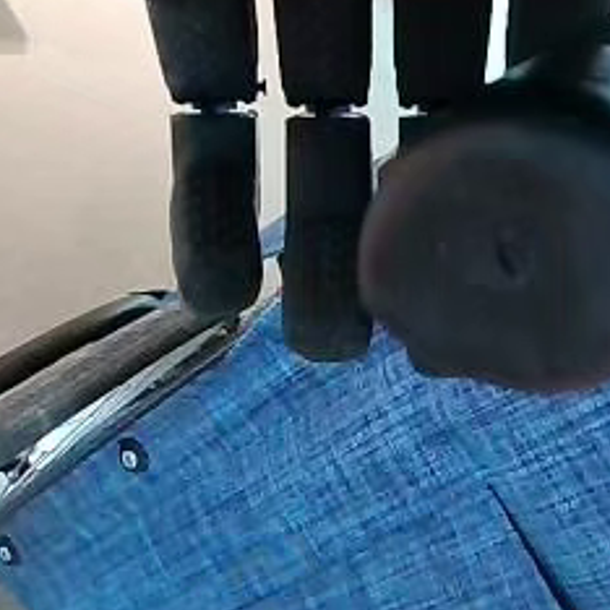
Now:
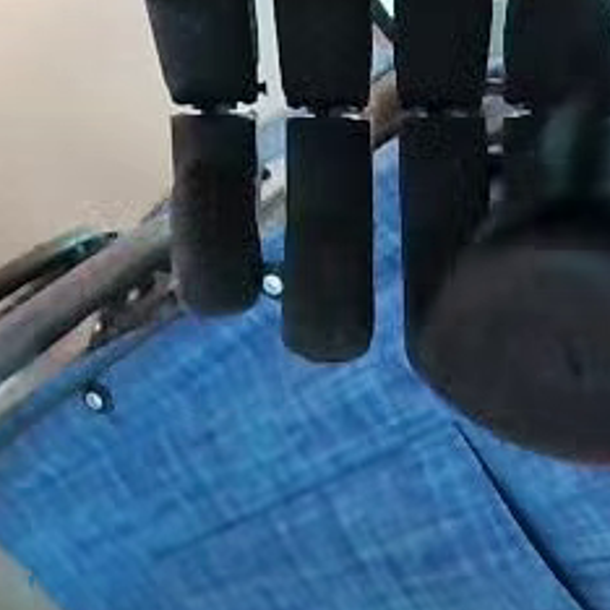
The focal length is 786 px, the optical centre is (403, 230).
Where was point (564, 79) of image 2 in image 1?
on the gripper
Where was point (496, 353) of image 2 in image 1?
on the gripper
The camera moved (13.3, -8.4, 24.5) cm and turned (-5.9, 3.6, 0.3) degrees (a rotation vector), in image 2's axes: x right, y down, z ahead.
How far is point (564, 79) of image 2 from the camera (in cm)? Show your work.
In image 1: it moves with the camera, so can't triangulate
Depth ~ 8.8 cm
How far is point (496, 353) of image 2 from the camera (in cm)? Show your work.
In image 1: it moves with the camera, so can't triangulate
Depth ~ 7.1 cm
